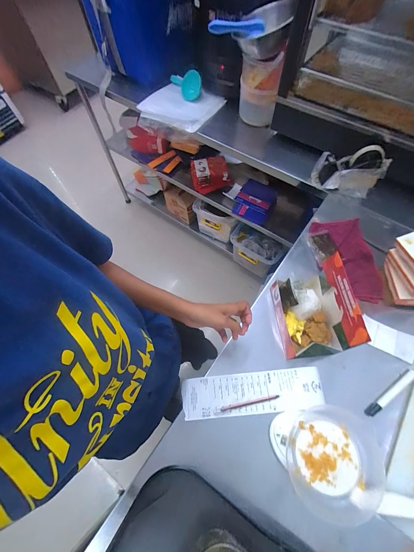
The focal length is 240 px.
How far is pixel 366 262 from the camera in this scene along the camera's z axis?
63.7 centimetres

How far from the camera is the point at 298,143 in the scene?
89.0 centimetres

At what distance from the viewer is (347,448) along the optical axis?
0.437 metres

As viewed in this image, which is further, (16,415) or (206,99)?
(206,99)

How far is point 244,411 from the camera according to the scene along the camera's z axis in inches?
19.54

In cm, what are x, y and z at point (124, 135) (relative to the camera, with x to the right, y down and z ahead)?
(-49.8, -84.4, 145.9)

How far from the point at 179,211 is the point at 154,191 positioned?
285mm

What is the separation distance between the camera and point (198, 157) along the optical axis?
134.4 cm

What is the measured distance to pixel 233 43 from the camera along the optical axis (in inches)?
30.84

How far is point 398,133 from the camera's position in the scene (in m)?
0.743

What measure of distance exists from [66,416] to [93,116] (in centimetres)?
156.7

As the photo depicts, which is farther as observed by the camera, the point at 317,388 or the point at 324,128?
the point at 324,128

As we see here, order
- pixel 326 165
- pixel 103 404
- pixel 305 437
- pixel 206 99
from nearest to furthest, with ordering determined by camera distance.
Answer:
1. pixel 103 404
2. pixel 305 437
3. pixel 326 165
4. pixel 206 99

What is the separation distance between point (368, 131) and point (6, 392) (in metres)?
1.037

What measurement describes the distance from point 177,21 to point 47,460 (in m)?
1.417

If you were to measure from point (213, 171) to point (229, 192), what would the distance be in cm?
14.6

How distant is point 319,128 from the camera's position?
0.816 metres

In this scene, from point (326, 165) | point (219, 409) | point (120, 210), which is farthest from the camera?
point (120, 210)

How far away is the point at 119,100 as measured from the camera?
107.5cm

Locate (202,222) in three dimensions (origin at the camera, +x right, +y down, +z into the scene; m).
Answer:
(-0.027, -0.330, 1.495)

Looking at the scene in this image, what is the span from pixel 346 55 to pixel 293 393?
3.532 ft

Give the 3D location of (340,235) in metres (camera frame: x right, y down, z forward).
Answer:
(0.385, -0.116, 0.698)

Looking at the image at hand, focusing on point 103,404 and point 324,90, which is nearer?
point 103,404
